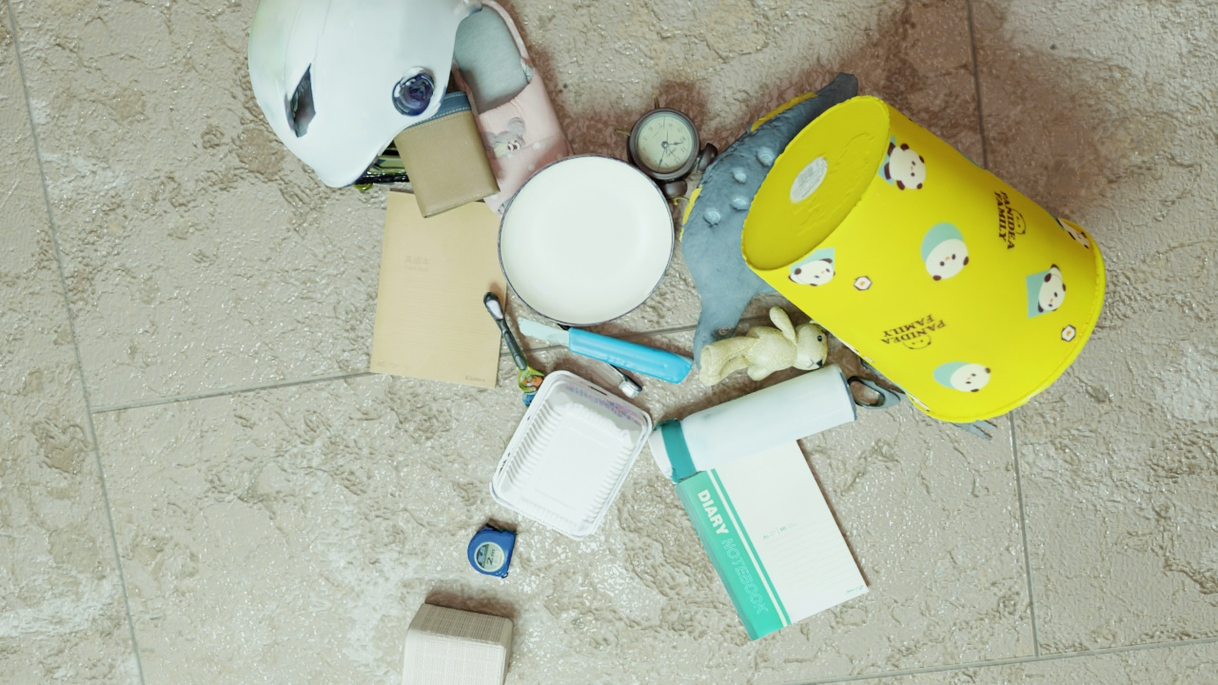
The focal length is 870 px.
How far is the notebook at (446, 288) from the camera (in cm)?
100.2
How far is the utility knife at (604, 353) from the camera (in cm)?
97.9
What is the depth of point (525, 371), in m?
0.977
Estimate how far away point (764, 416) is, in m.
0.928
